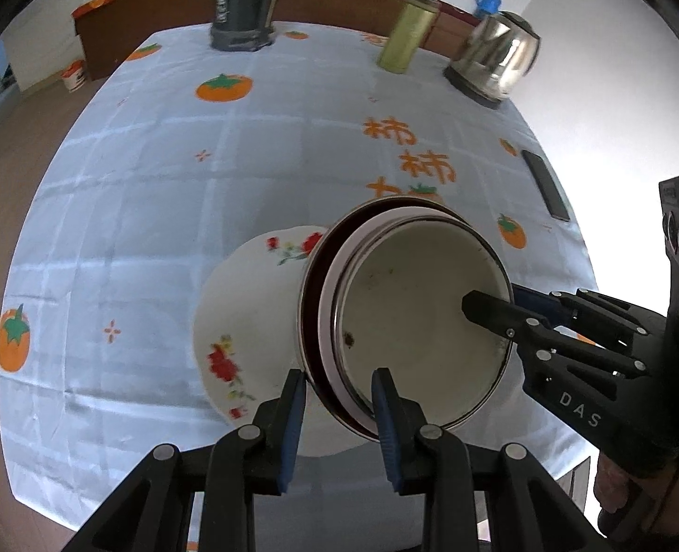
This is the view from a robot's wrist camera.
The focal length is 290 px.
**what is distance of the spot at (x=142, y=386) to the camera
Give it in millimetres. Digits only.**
199

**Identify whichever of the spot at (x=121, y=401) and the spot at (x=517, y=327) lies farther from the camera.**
spot at (x=121, y=401)

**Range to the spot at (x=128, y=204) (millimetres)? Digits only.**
255

